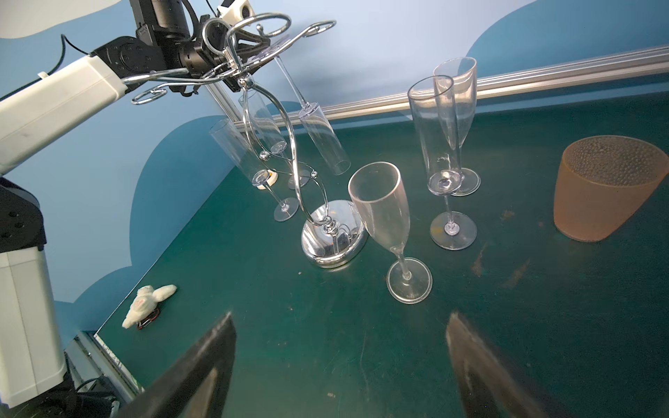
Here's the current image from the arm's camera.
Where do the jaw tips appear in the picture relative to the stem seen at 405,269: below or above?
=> below
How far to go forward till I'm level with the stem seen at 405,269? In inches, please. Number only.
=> 7.8
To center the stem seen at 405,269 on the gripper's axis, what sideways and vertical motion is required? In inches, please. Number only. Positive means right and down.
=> 4.1, 6.5
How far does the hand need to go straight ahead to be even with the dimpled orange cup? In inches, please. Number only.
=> 7.7
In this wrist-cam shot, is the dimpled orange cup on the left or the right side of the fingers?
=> right
